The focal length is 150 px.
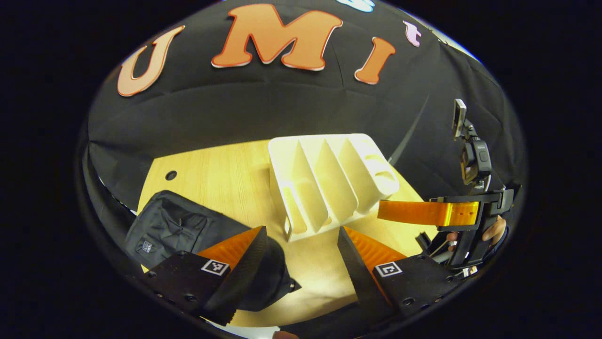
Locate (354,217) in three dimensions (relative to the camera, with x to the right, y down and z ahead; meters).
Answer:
(0.179, 0.167, 0.450)

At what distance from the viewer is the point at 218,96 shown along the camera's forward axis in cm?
41.1

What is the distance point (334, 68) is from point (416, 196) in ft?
2.443

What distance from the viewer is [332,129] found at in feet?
2.505

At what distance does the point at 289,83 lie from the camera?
458 millimetres

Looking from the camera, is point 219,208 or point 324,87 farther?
point 324,87

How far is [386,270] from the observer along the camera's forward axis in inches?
2.24

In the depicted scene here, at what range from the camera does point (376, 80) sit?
1.725 feet

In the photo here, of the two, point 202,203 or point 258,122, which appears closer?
point 202,203

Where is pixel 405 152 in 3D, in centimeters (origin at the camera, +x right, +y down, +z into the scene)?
(91.6, -19.7, 106.5)

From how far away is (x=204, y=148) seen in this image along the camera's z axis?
0.582 meters

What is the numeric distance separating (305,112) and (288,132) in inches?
5.66

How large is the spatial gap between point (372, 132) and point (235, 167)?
2.822 feet

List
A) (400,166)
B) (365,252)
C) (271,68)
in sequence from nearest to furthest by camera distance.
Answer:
(365,252)
(271,68)
(400,166)

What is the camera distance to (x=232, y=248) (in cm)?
9.2

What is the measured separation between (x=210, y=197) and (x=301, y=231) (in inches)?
12.35

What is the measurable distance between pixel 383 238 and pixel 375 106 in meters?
0.740

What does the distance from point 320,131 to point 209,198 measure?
62.0 cm

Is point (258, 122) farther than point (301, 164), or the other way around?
point (258, 122)

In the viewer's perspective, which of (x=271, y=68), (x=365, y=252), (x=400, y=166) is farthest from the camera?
(x=400, y=166)

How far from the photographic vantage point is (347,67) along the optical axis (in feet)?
1.473

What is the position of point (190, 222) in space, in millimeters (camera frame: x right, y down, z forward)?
(-301, 156, 309)

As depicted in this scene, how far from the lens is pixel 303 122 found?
0.665m
